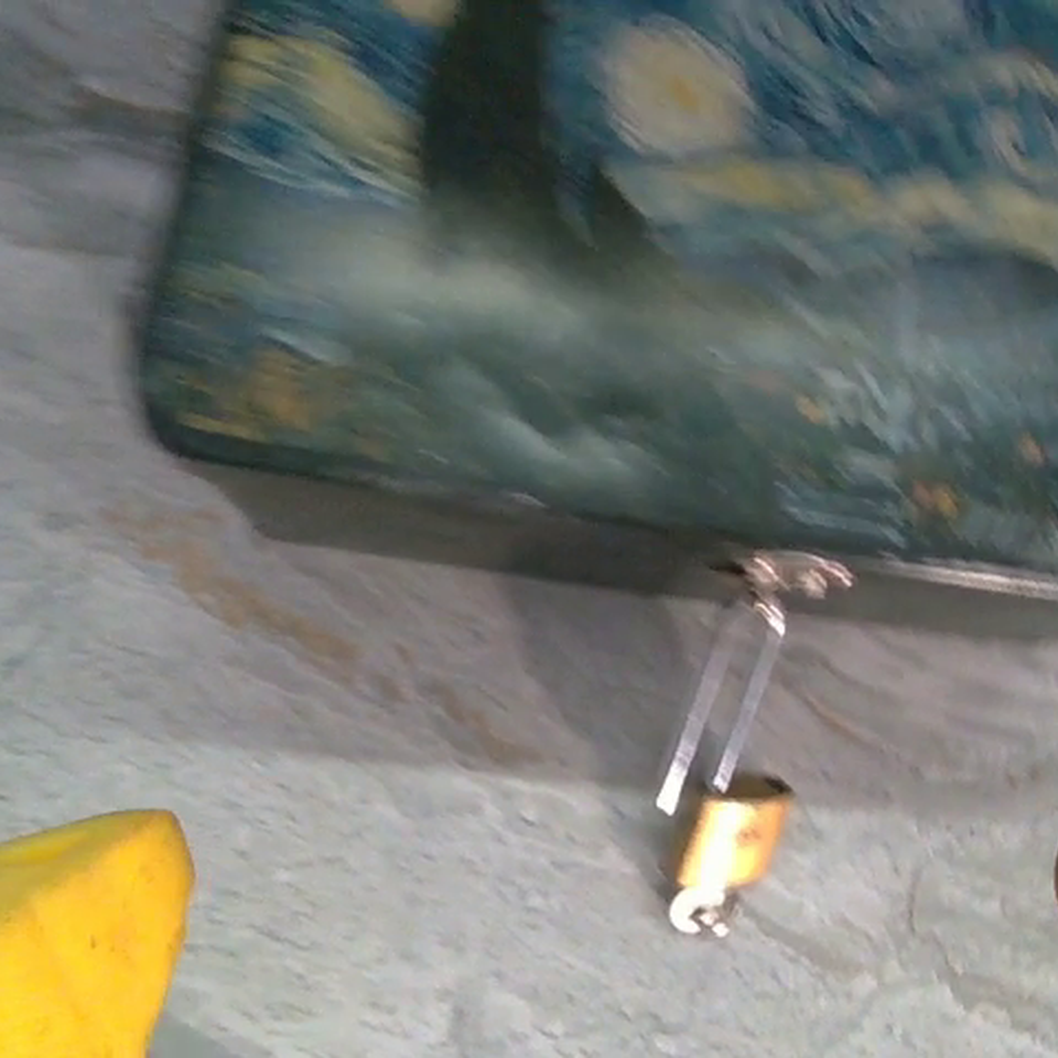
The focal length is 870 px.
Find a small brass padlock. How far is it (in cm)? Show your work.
Pixel: (735, 836)
Opposite edges: (695, 932), (756, 774)
Span in pixels = √((756 - 695)² + (932 - 774)²) = 169 px
True span ≈ 4.4 cm
Distance from the camera = focal length · true span / span in pixels = 870 · 4.4 / 169 = 22.7 cm
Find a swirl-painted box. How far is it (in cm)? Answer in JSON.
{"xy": [882, 285], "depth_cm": 17.5}
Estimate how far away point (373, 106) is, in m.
0.160
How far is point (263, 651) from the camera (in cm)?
21.7
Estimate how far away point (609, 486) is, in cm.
15.5
